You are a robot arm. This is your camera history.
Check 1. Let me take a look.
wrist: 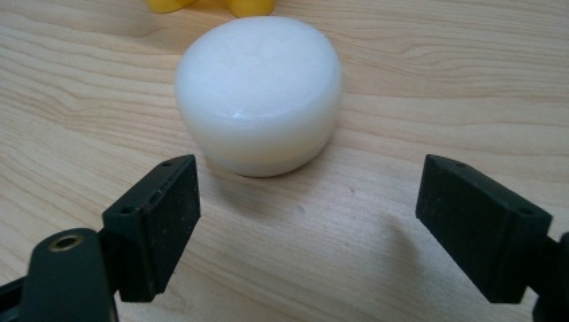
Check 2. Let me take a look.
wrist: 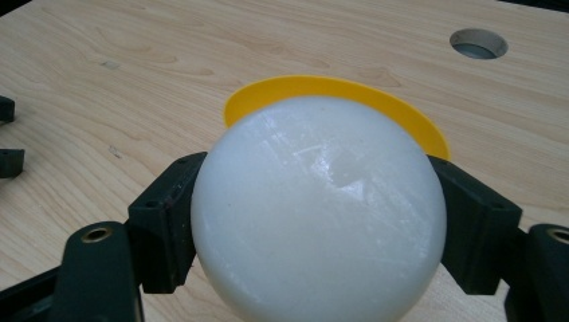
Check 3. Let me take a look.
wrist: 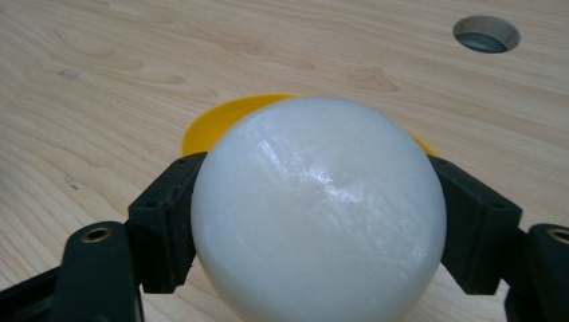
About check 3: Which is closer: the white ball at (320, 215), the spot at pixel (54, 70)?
The white ball at (320, 215)
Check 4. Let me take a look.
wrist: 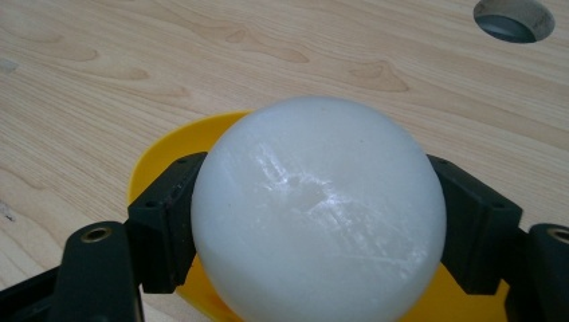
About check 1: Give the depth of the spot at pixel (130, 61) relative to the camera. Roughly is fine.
Around 7 in
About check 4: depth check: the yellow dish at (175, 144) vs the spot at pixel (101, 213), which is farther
The spot at pixel (101, 213)
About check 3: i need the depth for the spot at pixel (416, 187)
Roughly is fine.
Around 3 in
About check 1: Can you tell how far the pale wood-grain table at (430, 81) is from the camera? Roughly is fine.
Around 6 in
